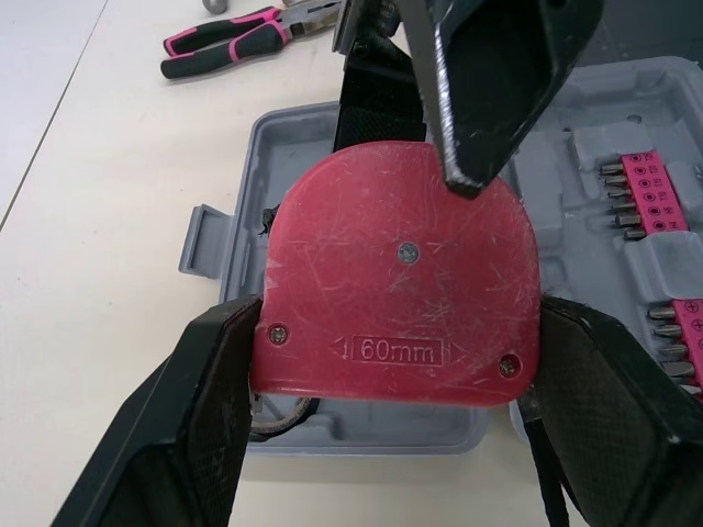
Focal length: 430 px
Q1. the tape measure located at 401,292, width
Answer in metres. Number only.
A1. 0.055

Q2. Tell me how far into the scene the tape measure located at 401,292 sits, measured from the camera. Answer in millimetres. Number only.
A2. 87

